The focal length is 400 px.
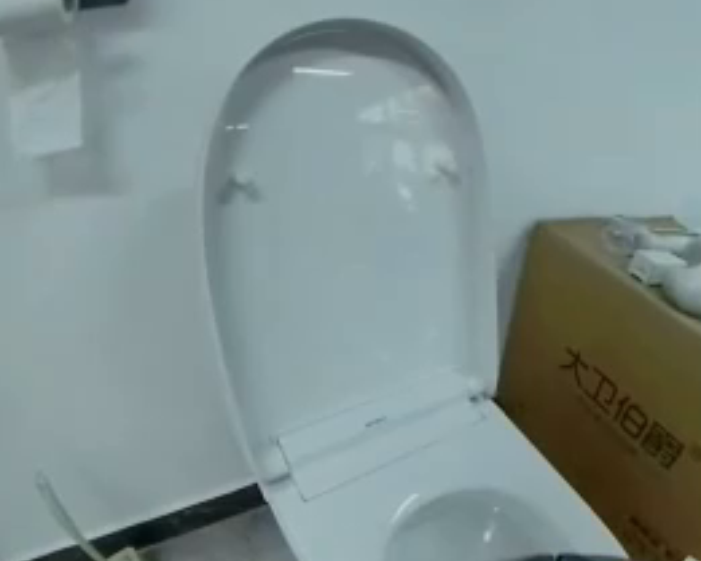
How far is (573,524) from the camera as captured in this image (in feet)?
1.40

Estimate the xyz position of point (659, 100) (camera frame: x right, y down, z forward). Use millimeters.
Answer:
(675, -482, 765)

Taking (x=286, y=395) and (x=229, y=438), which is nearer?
(x=286, y=395)

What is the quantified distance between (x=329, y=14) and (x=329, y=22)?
189 millimetres

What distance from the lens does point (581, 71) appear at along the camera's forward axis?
2.281 feet

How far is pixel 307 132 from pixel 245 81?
0.09 metres

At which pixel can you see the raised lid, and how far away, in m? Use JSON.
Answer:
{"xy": [347, 216], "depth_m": 0.519}

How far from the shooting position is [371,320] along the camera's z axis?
0.57 meters

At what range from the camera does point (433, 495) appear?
502 millimetres

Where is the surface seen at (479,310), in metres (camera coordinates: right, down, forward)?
(0.192, 0.042, 0.608)

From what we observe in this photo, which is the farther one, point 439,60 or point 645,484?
point 645,484

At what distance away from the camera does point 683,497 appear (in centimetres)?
48.0

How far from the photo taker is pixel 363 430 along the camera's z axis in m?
0.56

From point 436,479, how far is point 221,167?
0.46m

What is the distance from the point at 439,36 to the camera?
618 millimetres

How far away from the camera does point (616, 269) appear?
644mm

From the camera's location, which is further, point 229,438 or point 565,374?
point 229,438

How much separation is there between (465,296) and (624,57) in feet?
2.10
